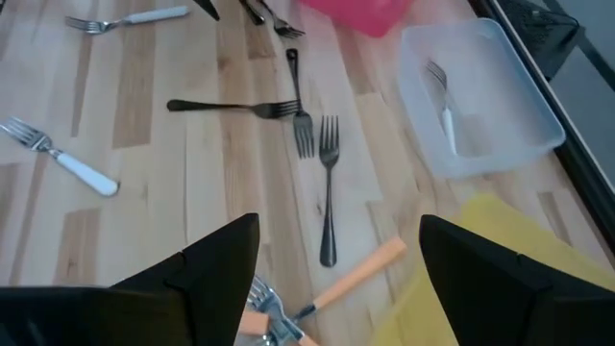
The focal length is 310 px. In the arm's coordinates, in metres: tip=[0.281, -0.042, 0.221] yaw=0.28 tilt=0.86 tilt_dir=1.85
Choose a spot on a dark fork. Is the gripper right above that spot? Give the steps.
Dark fork: at (330, 126)
Where the gripper would land: (322, 300)
Offset right in the image ≈ 0.013 m
Offset up in the image ≈ 0.203 m
Image right, in the arm's axes = (cos(yaw), sin(yaw)) = (cos(0.28), sin(0.28)) = (0.961, 0.276)
Image up, in the arm's axes = (-sin(yaw), cos(yaw)) = (-0.276, 0.961)
Move = offset right * image right + offset up * image up = 0.013 * (0.961, 0.276) + 0.203 * (-0.276, 0.961) = (-0.044, 0.199) m
Goal = tip + move = (0.281, -0.042) + (-0.044, 0.199) = (0.237, 0.157) m
Length of the move = sqrt((-0.044)^2 + 0.199^2) = 0.204 m
Lined up (within 0.02 m)? 0.204 >= 0.02, so no
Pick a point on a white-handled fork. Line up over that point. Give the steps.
White-handled fork: at (33, 138)
Where the gripper would land: (322, 300)
Offset right in the image ≈ -0.353 m
Offset up in the image ≈ 0.182 m
Image right, in the arm's axes = (cos(yaw), sin(yaw)) = (cos(0.28), sin(0.28)) = (0.961, 0.276)
Image up, in the arm's axes = (-sin(yaw), cos(yaw)) = (-0.276, 0.961)
Move = offset right * image right + offset up * image up = -0.353 * (0.961, 0.276) + 0.182 * (-0.276, 0.961) = (-0.389, 0.077) m
Goal = tip + move = (0.281, -0.042) + (-0.389, 0.077) = (-0.108, 0.035) m
Length of the move = sqrt((-0.389)^2 + 0.077^2) = 0.397 m
Lined up already (within 0.02 m)? 0.397 >= 0.02, so no
